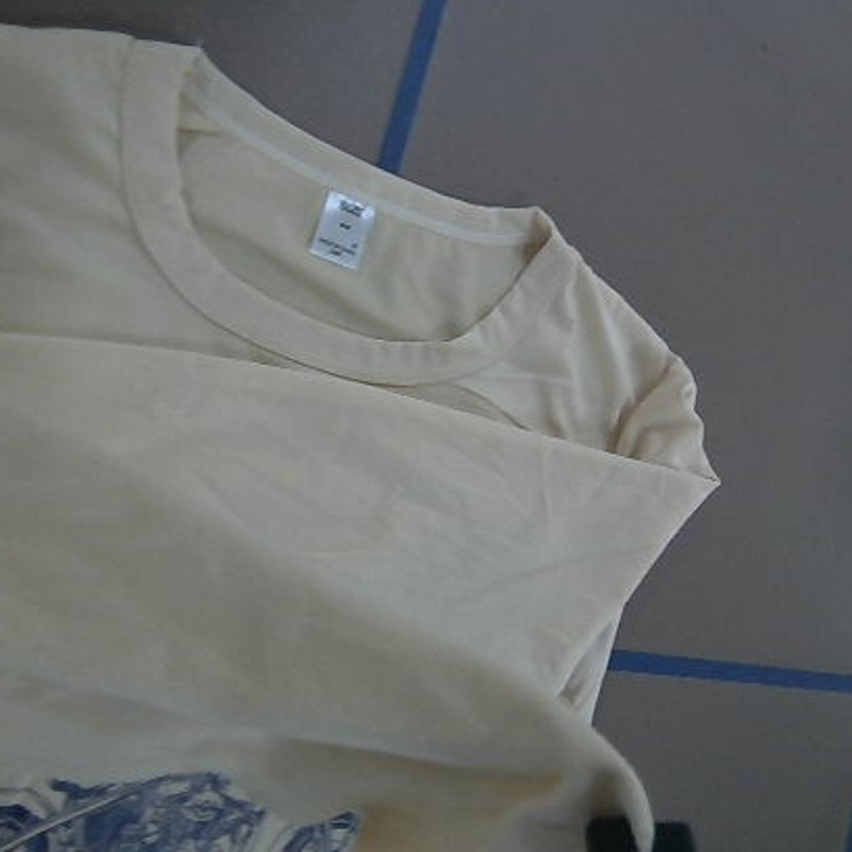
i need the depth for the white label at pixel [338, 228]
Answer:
0.372 meters
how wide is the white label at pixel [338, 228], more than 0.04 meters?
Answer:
No
